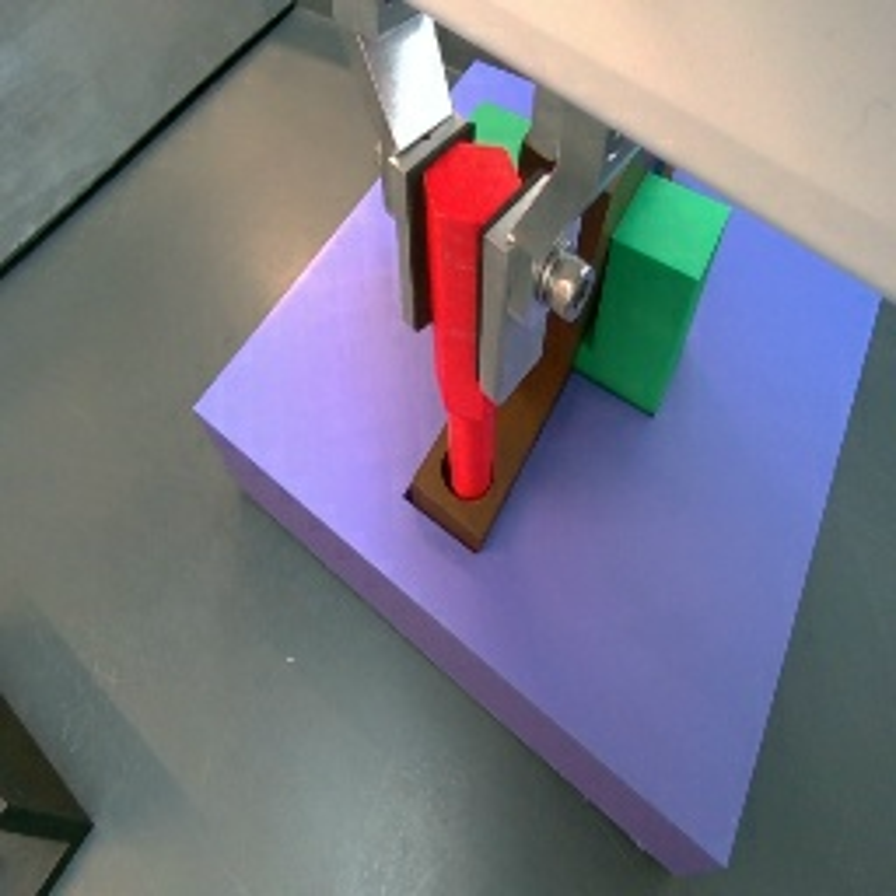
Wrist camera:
Query: Can you estimate how wide the green block located at [652, 285] actually is? Use centimeters. Answer in a sentence.
Result: To fit around the green block located at [652, 285], the fingers should spread 3.0 cm.
Query: What is the distance between the green block located at [652, 285] and the board located at [687, 649], measured point to point? Use centimeters. Answer in a sentence.
Result: The distance separating the green block located at [652, 285] and the board located at [687, 649] is roughly 9.1 cm.
Query: Give me the depth of the green block located at [652, 285]. Use centimeters. Answer in a sentence.
Result: The green block located at [652, 285] is at a depth of 18.2 cm.
